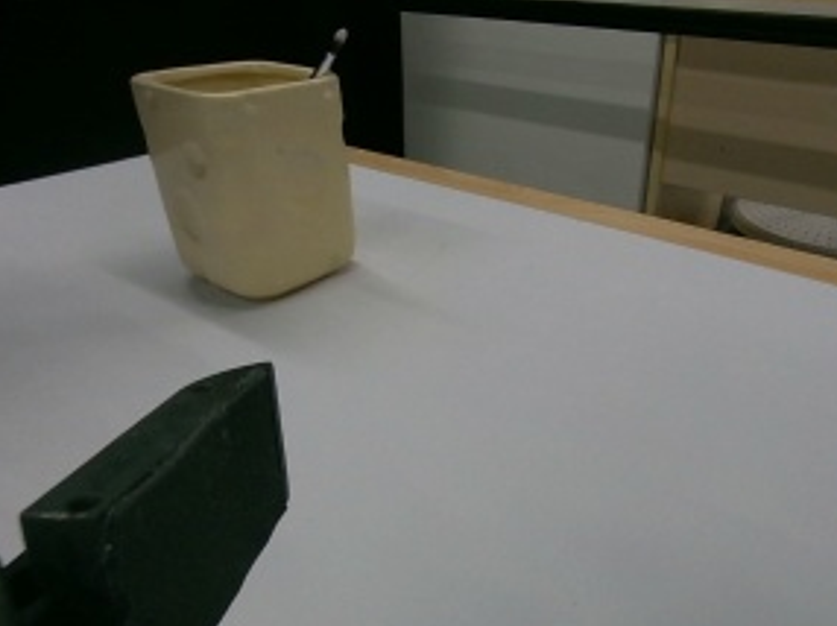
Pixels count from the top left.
I'm wondering whether the cup is less wide than 2.8 in. (Y/N)
Answer:
N
